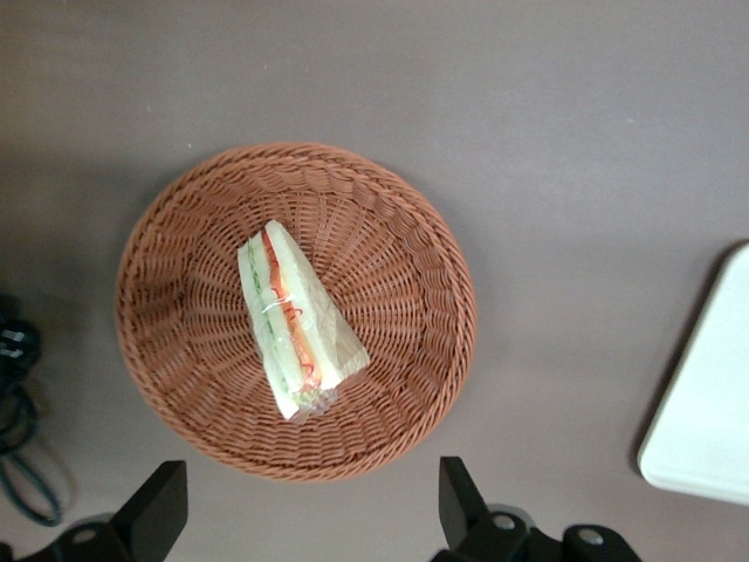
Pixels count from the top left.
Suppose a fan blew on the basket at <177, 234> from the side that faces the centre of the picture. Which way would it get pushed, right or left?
Left

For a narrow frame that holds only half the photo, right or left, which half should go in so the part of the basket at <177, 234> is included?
Left

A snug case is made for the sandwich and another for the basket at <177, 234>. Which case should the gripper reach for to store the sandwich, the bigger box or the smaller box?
The smaller box

